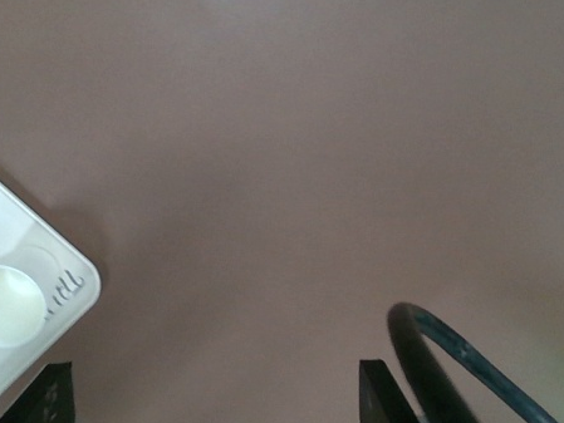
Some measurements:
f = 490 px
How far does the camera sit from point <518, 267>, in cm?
57.4 centimetres
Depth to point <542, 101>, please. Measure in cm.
52.5 centimetres
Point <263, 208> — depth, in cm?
50.7 centimetres
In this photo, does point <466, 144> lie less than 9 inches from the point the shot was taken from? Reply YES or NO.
NO
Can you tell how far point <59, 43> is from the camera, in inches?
17.0 inches
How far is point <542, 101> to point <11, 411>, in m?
0.556 metres
